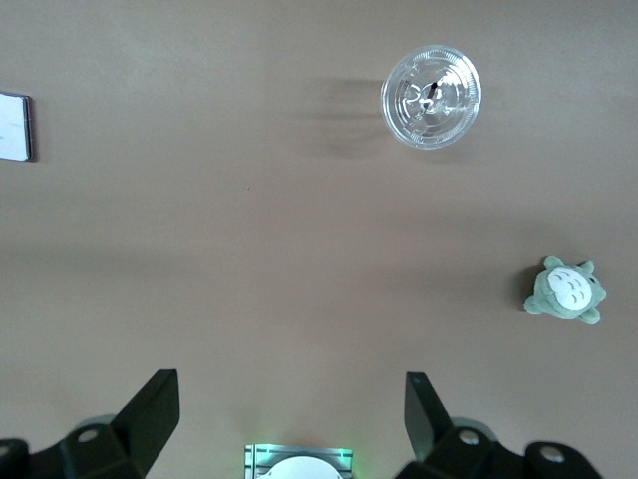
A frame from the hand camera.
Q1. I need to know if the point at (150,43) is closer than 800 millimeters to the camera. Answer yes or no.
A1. Yes

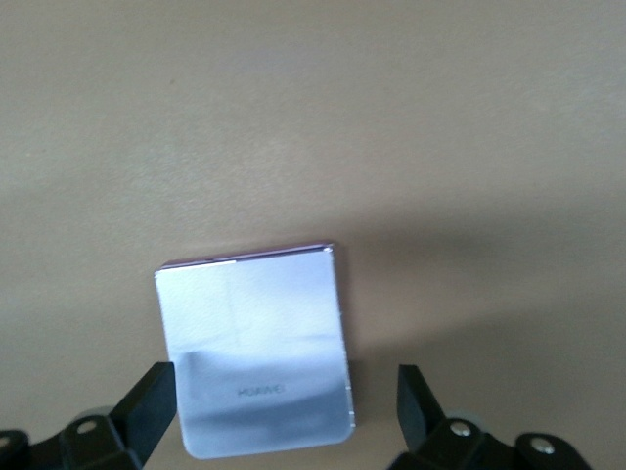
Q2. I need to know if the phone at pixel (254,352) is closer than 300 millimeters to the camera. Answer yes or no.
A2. Yes

